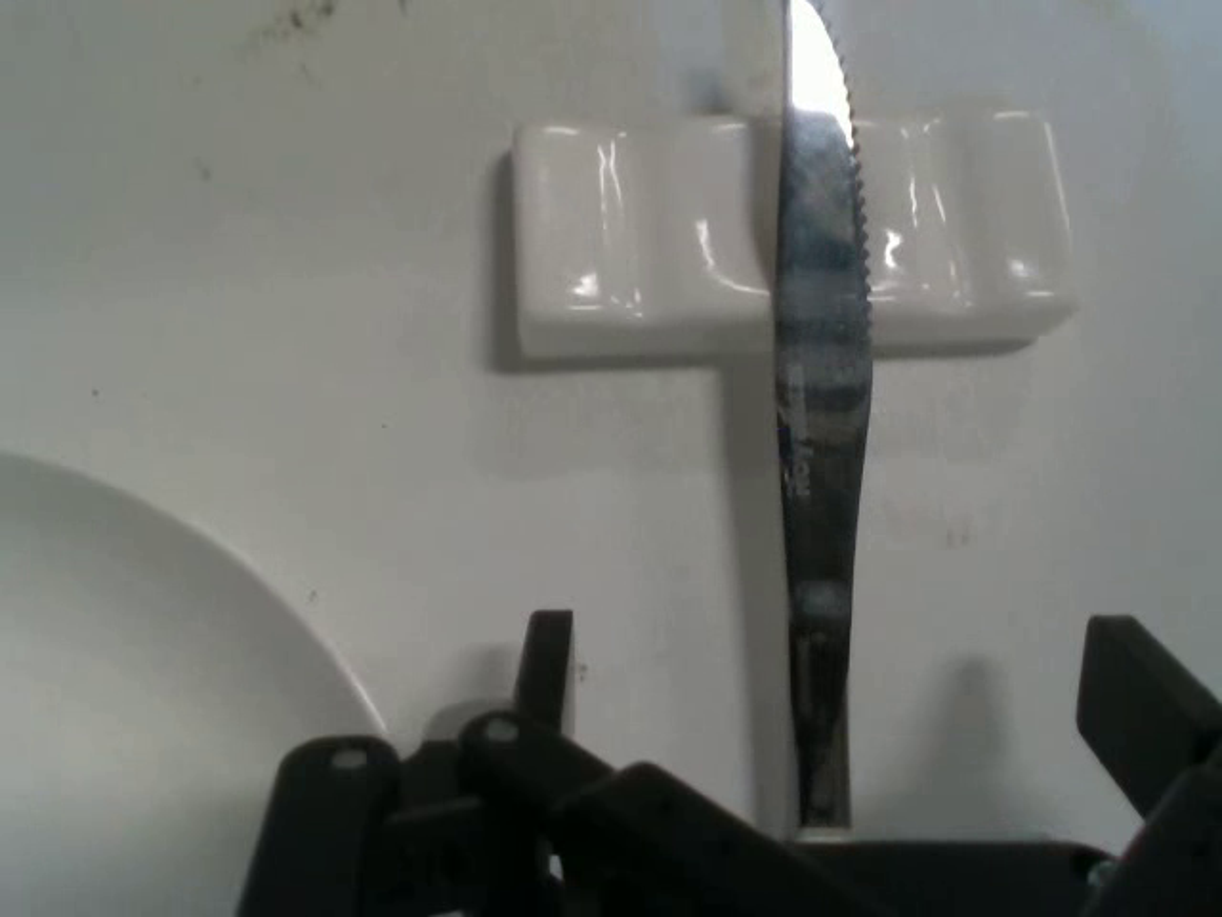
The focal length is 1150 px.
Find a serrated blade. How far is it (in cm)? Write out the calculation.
Pixel: (825, 363)
Opposite edges: (778, 413), (867, 413)
Apparent size = 867 - 778 = 89 px
True size ~ 1.6 cm
Depth = focal length * true size / apparent size = 1150 * 1.6 / 89 = 20.7 cm
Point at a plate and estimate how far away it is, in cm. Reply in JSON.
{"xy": [163, 679], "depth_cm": 19.9}
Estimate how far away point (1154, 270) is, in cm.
23.5
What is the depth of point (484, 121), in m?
0.228
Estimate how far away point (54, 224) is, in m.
0.218
